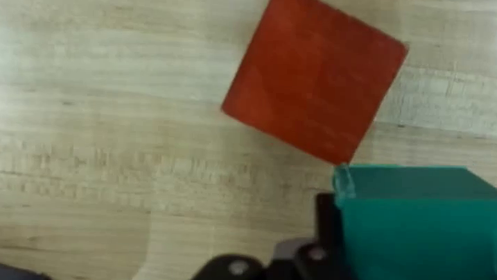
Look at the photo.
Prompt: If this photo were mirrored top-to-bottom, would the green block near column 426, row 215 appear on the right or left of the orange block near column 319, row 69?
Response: Right.

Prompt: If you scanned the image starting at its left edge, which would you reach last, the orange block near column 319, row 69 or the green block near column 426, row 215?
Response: The green block.

